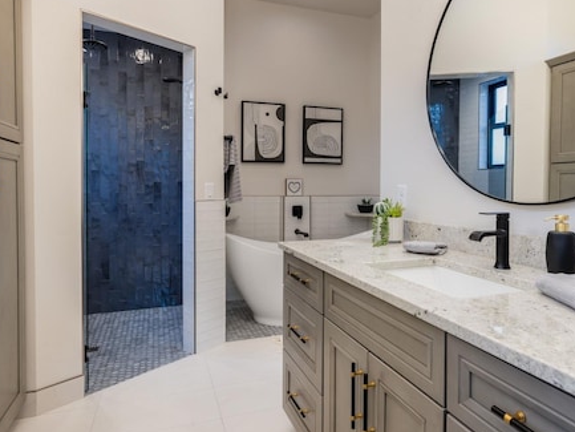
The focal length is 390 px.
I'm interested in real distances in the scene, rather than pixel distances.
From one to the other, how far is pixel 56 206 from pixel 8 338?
2.22 feet

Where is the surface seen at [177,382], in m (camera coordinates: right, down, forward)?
(-0.67, 1.00, 2.42)

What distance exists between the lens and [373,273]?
1.25 m

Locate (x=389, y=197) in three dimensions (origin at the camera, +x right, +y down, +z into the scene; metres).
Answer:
(0.56, -0.10, 2.16)

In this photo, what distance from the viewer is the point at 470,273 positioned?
1.35 m

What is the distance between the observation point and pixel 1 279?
1.72 metres

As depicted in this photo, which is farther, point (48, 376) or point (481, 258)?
point (48, 376)

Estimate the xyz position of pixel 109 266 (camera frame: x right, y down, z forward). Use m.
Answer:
(-1.66, 0.47, 3.69)

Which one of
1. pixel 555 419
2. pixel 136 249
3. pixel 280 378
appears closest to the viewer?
pixel 555 419

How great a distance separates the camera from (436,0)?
1799 mm

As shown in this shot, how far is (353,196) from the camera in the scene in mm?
4385

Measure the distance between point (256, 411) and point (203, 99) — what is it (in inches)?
79.1

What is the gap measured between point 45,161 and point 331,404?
1822 millimetres

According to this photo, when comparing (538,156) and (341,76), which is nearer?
(538,156)

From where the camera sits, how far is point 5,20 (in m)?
1.74

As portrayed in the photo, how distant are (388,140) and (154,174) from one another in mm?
2474

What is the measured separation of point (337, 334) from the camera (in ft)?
4.45

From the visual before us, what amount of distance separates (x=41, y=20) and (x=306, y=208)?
2.80 meters

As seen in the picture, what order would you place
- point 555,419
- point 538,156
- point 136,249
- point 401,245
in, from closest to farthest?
point 555,419
point 538,156
point 401,245
point 136,249

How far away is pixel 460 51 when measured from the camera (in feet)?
5.48

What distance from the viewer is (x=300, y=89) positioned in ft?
13.5

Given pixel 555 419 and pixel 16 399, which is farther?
pixel 16 399

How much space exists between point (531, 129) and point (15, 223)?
223cm
